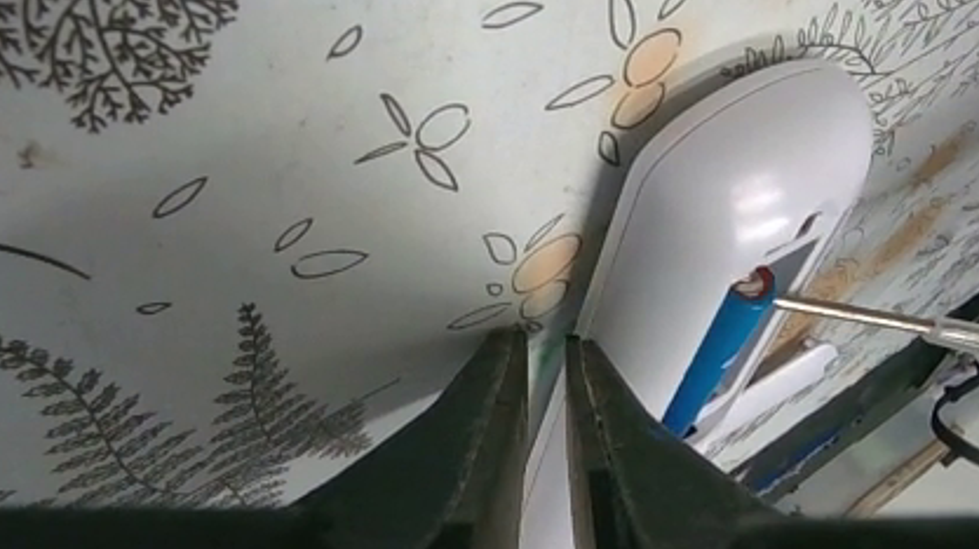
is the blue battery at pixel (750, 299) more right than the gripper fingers yes
